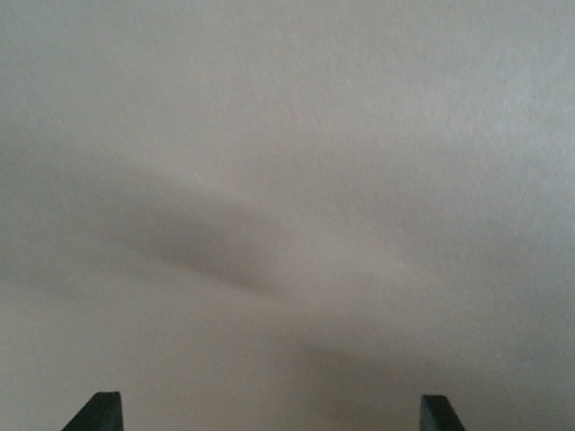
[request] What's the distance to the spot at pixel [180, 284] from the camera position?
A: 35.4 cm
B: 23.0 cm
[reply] B
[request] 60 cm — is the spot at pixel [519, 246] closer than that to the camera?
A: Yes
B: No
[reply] A
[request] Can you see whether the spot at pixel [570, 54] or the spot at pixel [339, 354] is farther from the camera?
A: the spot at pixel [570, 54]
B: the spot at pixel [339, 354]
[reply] B
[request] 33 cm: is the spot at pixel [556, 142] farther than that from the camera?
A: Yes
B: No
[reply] B
